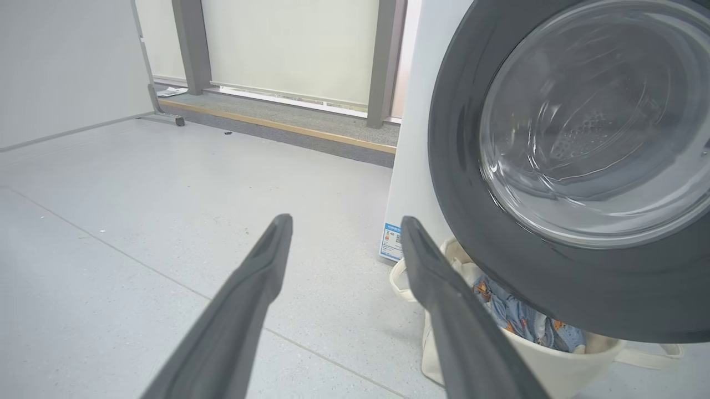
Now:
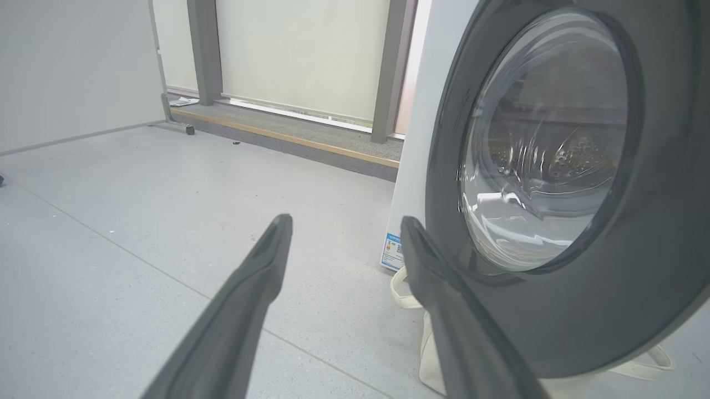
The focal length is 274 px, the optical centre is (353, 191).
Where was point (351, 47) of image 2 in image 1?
[343, 28]
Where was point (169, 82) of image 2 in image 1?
[155, 71]
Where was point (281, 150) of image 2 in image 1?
[275, 139]
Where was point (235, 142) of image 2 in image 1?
[227, 132]
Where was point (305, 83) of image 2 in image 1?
[297, 68]
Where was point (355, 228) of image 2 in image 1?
[353, 217]
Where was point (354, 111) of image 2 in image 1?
[348, 96]
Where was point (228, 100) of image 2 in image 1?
[218, 88]
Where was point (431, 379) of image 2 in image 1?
[433, 372]
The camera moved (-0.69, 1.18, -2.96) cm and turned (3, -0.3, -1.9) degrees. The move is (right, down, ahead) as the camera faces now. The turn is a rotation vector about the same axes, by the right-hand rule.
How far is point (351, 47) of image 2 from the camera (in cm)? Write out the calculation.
Same point in image 1: (343, 28)
Lens distortion: small
With the camera's turn undone = (343, 28) rotated by (-3, 0.3, 1.9) degrees = (350, 47)
Disparity in x = 350 - 351 = -1 px, too small to triangulate
Estimated depth ~ 153.7 cm
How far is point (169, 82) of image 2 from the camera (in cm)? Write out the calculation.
Same point in image 1: (155, 71)
Lens distortion: small
With the camera's turn undone = (155, 71) rotated by (-3, 0.3, 1.9) degrees = (165, 82)
Disparity in x = 165 - 169 = -4 px, too small to triangulate
Estimated depth ~ 202.4 cm
